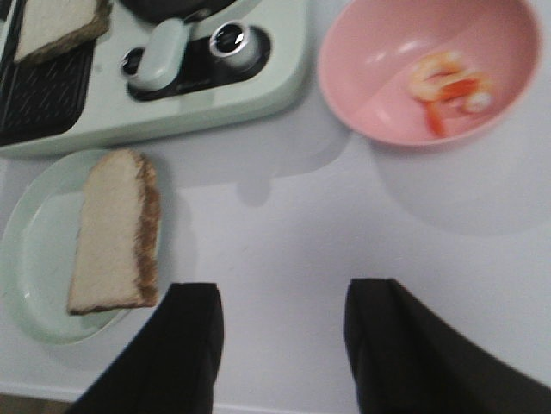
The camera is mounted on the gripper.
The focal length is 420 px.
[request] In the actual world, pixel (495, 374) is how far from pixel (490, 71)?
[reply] About 26.8cm
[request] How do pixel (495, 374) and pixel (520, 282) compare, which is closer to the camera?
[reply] Pixel (495, 374)
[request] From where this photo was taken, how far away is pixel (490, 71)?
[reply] About 28.7cm
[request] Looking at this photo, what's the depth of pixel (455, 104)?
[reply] About 29.6cm
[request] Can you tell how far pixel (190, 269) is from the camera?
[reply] About 35.2cm
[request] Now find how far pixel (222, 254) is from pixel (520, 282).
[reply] About 20.9cm
